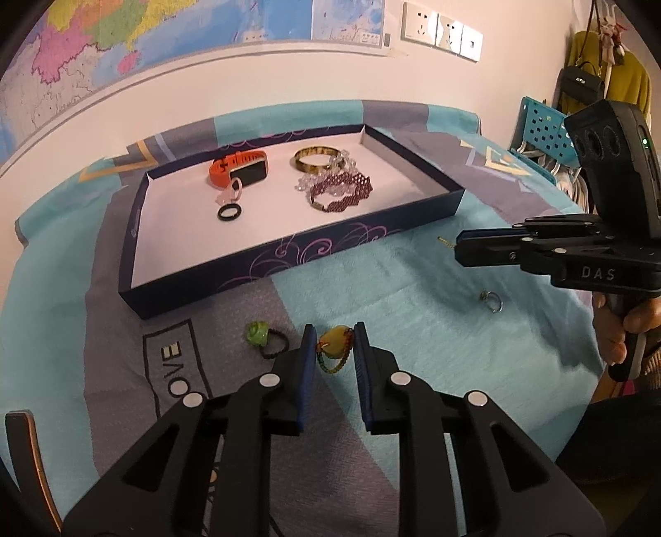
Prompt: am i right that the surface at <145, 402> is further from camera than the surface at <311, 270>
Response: No.

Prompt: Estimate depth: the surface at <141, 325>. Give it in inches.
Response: 5.4 in.

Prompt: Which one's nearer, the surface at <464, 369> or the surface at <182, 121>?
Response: The surface at <464, 369>.

